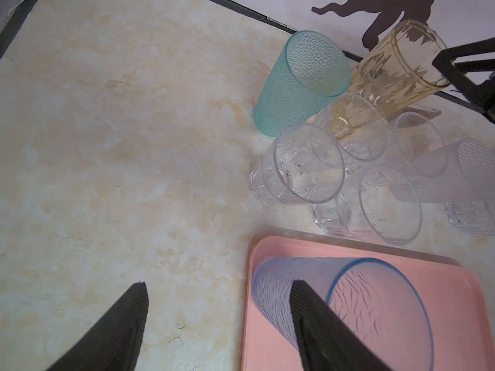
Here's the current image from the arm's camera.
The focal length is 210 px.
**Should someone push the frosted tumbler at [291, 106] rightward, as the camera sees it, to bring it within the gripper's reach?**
no

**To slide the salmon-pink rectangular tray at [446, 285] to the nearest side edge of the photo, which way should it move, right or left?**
right

